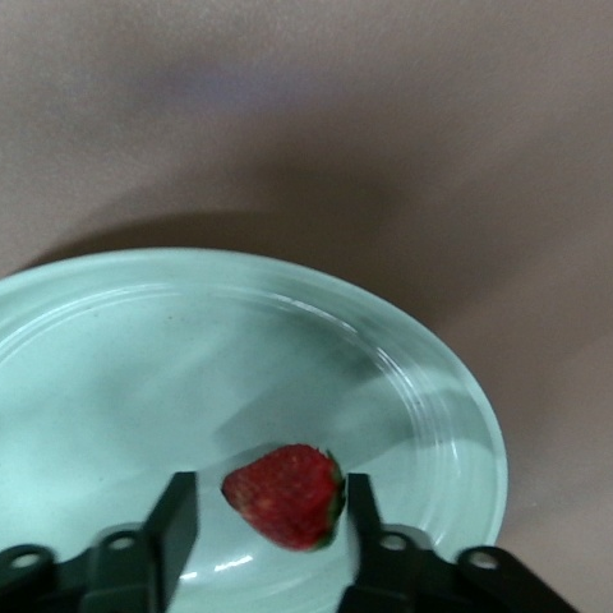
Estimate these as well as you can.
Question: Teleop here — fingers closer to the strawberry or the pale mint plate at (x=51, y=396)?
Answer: Should be the strawberry.

